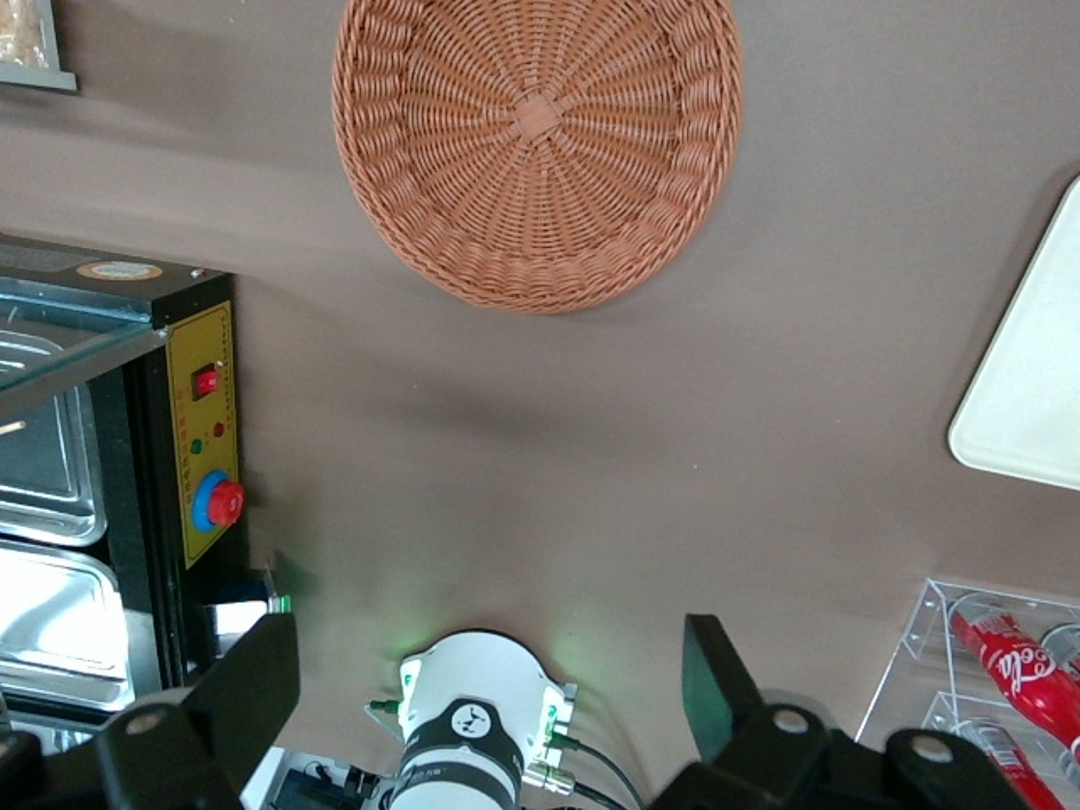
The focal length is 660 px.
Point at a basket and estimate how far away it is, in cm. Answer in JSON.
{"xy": [537, 147], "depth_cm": 52.1}
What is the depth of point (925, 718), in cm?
71.1
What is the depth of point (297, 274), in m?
0.592
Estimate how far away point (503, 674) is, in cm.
67.4
